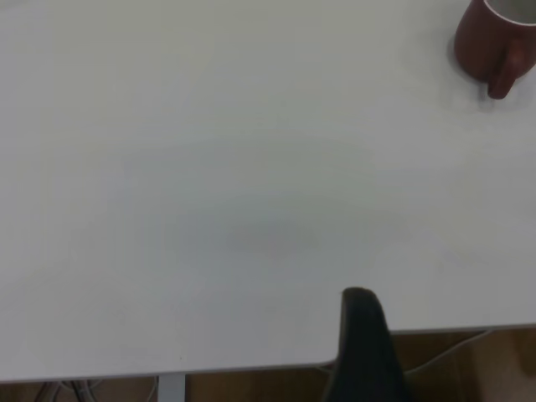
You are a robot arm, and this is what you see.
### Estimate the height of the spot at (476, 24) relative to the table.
around 6.3 cm

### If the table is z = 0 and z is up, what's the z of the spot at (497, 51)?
around 5.4 cm

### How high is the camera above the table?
around 46.6 cm

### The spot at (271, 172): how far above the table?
around 0.0 cm

